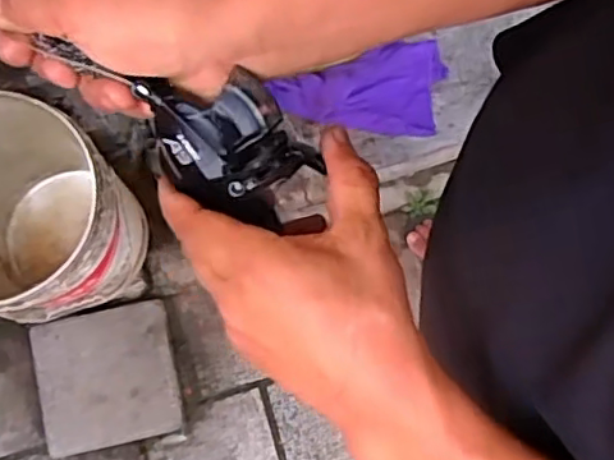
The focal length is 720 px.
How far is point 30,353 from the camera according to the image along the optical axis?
1.356 metres

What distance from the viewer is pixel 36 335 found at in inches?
51.94

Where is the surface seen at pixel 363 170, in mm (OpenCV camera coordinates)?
(30, -31, 380)

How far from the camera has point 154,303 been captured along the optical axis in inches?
52.18

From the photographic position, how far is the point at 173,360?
1.319m

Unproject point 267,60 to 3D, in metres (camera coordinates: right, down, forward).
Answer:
(-0.019, -0.085, 0.370)

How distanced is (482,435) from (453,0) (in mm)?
217

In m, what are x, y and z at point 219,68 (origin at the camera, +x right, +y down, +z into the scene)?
(-0.043, -0.079, 0.363)

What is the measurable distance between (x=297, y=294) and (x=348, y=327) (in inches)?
1.16

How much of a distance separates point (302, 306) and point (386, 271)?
0.051 metres

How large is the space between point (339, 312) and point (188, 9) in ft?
0.513

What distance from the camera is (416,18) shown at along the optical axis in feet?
1.241

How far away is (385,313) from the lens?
34.6 centimetres

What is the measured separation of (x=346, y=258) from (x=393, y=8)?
0.130 metres

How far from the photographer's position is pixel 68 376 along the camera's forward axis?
1.299m

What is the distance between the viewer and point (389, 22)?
0.376m

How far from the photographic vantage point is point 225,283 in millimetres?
348
